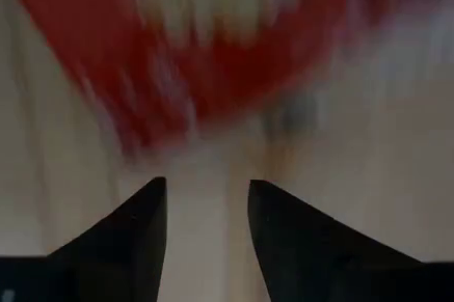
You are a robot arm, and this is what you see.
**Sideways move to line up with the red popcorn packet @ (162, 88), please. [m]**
0.016 m to the left

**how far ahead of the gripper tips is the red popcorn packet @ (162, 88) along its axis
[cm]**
0.7 cm

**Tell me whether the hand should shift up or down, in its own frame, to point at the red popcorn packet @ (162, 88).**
up

